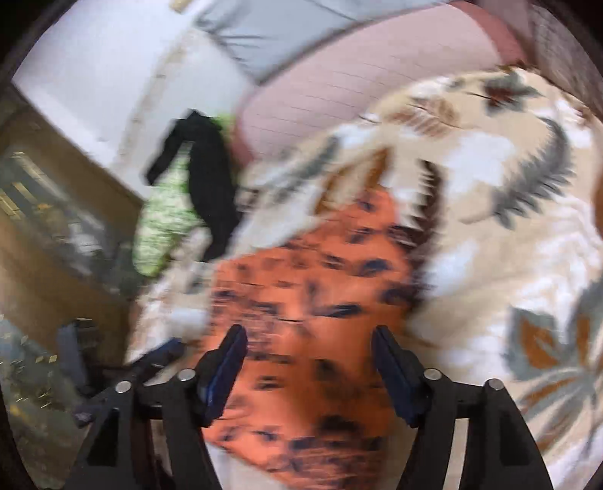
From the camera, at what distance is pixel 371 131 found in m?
0.381

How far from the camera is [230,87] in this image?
68.6cm

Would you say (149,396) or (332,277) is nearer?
(149,396)

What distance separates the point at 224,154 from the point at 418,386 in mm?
659

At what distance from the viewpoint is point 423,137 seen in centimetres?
30.1

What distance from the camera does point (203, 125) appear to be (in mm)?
606

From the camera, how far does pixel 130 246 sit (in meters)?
1.053

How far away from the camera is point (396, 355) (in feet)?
0.275

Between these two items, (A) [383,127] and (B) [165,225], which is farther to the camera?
(B) [165,225]

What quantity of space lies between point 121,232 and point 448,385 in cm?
142.4

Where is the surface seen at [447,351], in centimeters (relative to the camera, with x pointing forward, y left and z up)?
(14.4, -11.5, -8.2)

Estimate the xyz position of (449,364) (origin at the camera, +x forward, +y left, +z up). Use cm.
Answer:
(13.7, -11.4, -9.0)

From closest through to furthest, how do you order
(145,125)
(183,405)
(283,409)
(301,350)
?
1. (183,405)
2. (283,409)
3. (301,350)
4. (145,125)

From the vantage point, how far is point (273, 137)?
0.530m

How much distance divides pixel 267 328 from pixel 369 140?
344 mm

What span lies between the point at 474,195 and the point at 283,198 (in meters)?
0.343

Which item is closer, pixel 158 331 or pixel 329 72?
pixel 329 72

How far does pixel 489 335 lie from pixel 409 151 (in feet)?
0.901

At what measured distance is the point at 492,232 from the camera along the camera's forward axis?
169 millimetres

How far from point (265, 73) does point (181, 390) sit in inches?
27.35

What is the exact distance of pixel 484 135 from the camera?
22.5 cm

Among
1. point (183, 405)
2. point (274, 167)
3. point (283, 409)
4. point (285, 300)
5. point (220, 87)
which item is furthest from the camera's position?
point (220, 87)

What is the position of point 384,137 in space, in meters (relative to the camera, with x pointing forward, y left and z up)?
(0.356, -0.140, 0.188)
